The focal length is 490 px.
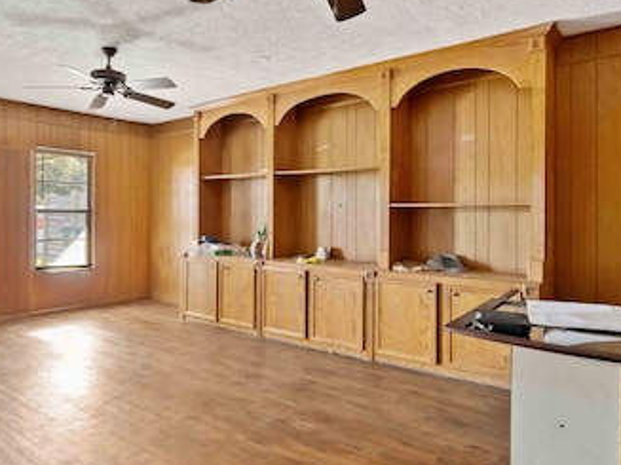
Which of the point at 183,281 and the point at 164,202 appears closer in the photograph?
the point at 183,281

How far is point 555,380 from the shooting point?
233 cm

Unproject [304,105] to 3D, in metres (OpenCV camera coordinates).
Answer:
(-0.12, -1.41, 5.49)

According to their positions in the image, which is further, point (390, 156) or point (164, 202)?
point (164, 202)

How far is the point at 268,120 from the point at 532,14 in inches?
99.4

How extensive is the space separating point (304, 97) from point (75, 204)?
3.46m

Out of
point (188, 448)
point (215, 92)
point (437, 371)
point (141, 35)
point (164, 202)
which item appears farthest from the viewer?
point (164, 202)

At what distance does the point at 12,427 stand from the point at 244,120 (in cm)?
441

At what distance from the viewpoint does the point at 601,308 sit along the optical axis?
2638 mm

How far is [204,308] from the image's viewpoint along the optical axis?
5627 mm

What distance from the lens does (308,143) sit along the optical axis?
5.52 meters

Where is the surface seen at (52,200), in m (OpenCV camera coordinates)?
(-3.39, -0.42, 5.89)

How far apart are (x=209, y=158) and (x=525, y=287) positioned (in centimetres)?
379

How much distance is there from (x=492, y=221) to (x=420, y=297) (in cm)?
93

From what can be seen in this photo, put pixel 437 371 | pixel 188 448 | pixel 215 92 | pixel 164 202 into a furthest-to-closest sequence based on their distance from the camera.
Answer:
pixel 164 202
pixel 215 92
pixel 437 371
pixel 188 448

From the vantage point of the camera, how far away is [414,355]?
426 centimetres

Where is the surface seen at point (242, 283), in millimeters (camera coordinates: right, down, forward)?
(-790, 555, 5317)

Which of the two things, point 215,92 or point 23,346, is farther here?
point 215,92

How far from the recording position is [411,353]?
4276mm

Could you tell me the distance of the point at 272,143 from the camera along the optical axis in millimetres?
5217

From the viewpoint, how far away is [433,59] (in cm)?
428

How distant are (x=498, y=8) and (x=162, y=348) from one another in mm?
3799

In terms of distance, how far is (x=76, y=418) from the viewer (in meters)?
2.84
